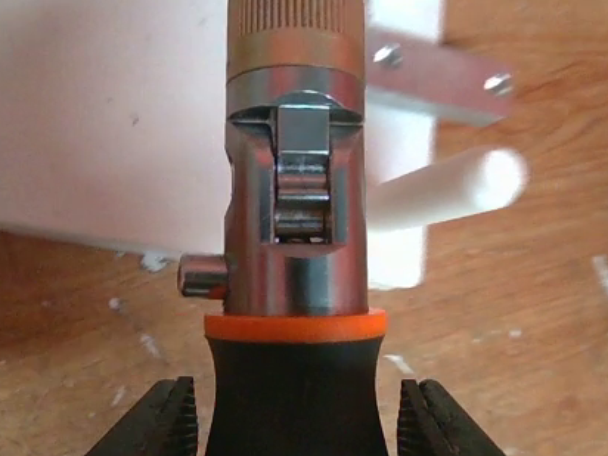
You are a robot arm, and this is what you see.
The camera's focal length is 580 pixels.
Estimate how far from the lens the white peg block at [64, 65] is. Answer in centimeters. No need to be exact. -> Around 15 cm.
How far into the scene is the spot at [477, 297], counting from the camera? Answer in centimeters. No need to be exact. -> 20 cm or so.
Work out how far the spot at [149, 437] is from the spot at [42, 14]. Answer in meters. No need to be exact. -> roughly 0.12 m
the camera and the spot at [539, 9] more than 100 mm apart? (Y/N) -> Y
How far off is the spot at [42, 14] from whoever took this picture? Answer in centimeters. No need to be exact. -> Maybe 15 cm.
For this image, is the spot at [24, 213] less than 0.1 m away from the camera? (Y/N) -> N
